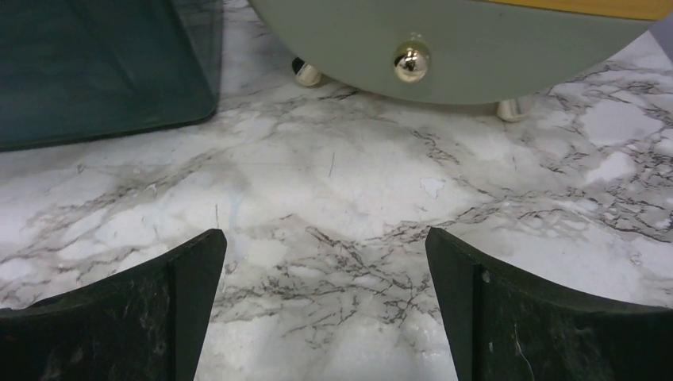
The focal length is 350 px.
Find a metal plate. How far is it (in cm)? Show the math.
Position in the image: (508, 49)
Opposite edges: (294, 51), (617, 51)
Size in pixels = 617 - 294 = 323 px
True size ≈ 18.1 cm
Depth = focal length × true size / size in pixels = 350 × 18.1 / 323 = 19.6 cm
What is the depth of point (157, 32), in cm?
18.1
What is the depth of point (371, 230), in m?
0.213
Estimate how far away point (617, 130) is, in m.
0.247
